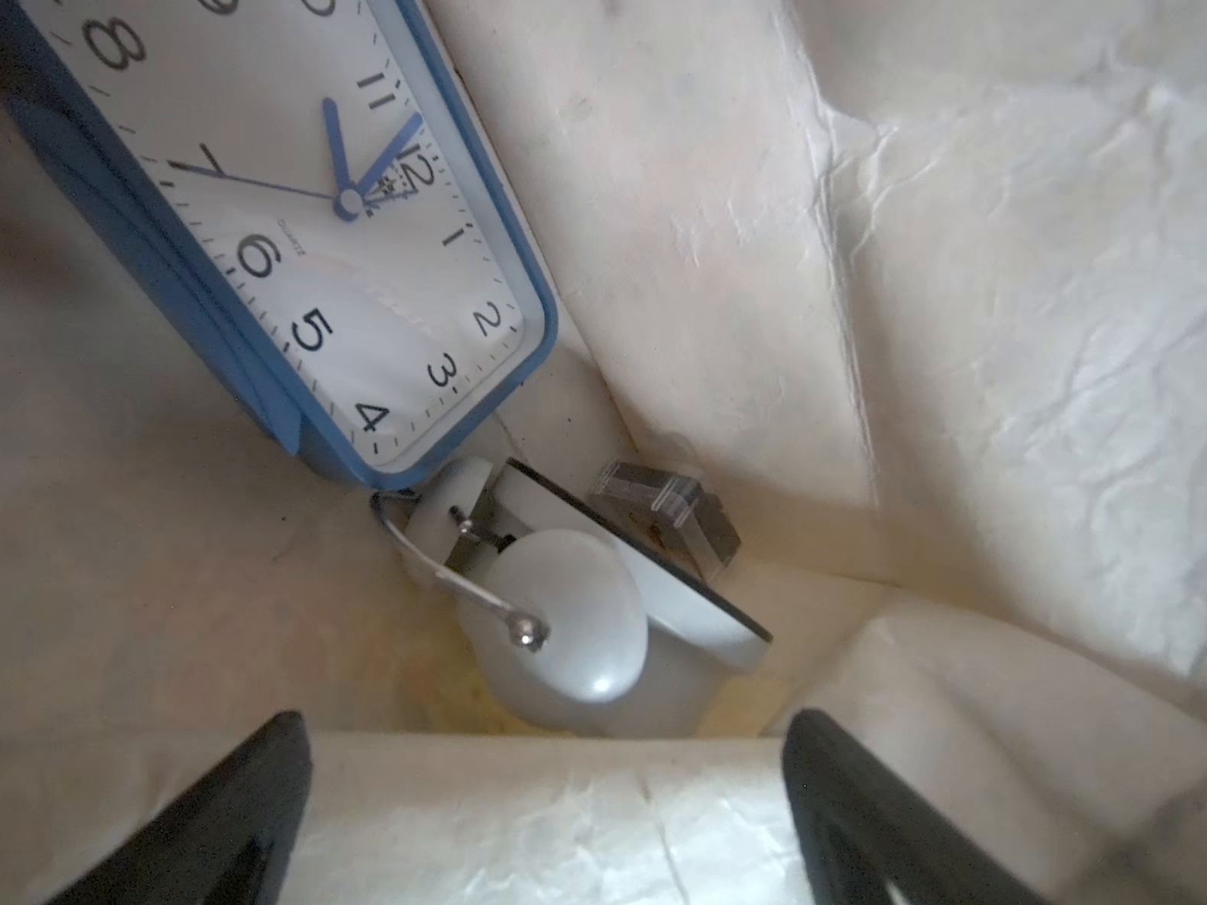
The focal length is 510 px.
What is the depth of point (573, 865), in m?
0.109
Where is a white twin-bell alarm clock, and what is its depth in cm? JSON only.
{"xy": [566, 623], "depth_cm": 13.0}
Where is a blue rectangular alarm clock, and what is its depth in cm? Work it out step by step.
Pixel: (313, 238)
Edges: (142, 289), (440, 41)
Size in pixels = sqrt((440 - 142)^2 + (289 - 41)^2) = 388 px
Physical size: about 11.5 cm
Depth = focal length * physical size / size in pixels = 510 * 11.5 / 388 = 15.1 cm
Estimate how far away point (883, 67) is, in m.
0.157
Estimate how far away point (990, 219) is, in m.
0.159
